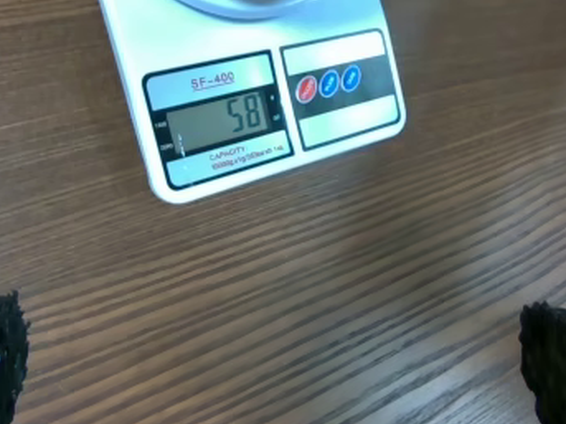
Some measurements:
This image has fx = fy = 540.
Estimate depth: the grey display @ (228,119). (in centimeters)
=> 26.2 cm
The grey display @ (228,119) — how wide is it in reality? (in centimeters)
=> 2.0 cm
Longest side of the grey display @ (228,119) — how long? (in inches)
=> 1.9 in
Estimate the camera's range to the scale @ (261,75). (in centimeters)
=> 27.0 cm
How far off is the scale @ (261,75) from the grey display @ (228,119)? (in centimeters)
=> 2.9 cm
